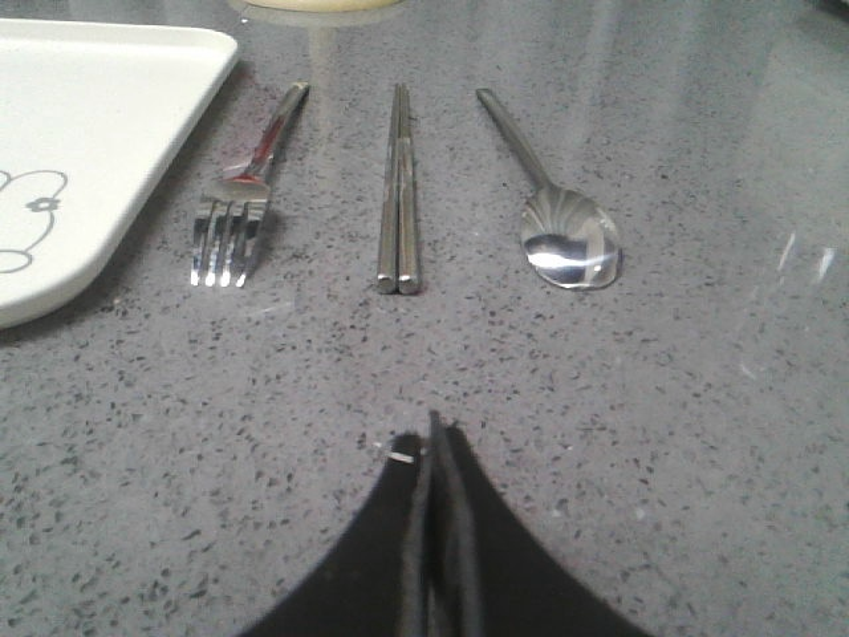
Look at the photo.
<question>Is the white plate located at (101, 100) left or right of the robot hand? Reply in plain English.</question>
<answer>With respect to the fingers, the white plate located at (101, 100) is located on the left.</answer>
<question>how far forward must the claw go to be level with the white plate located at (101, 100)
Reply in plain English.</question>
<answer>The along-axis distance from the fingertips to the white plate located at (101, 100) works out to 240 millimeters.</answer>
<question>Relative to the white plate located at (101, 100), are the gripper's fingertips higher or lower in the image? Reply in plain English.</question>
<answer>The gripper's fingertips are lower in the image.</answer>
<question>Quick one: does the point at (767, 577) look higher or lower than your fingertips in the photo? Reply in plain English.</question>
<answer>In the photo, the point at (767, 577) appears lower than the fingertips.</answer>
